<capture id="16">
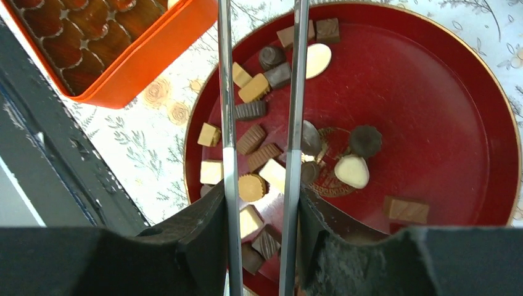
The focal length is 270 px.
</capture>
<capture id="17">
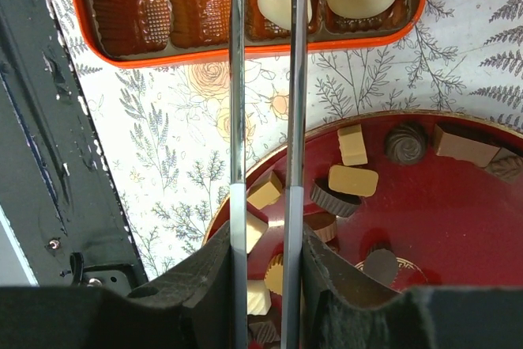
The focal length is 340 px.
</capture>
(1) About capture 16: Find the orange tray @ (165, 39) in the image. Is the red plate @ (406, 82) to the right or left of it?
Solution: right
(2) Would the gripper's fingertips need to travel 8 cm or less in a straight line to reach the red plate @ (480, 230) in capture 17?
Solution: no
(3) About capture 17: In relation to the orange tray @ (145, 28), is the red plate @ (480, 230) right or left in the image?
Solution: right
